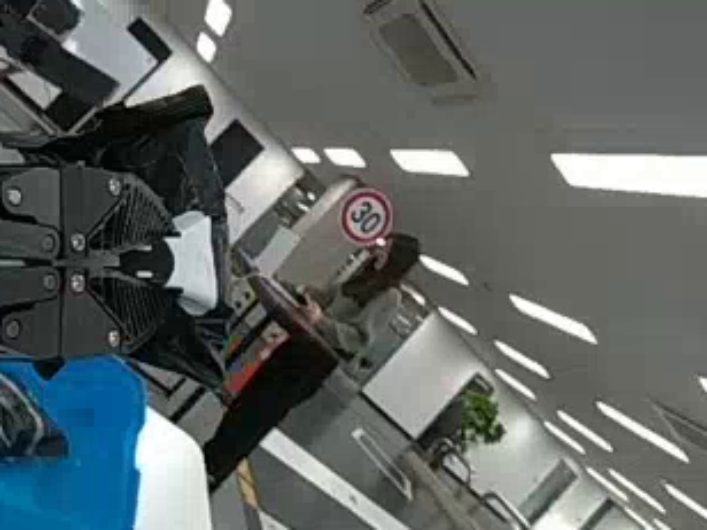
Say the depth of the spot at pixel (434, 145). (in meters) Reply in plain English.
The camera's distance to the spot at pixel (434, 145) comes out to 4.40 m.
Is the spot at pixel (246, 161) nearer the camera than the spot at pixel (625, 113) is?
no
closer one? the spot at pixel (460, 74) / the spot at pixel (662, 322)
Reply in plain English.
Between the spot at pixel (460, 74) and the spot at pixel (662, 322), the one that comes first in depth is the spot at pixel (460, 74).
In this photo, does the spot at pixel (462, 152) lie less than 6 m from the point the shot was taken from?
yes
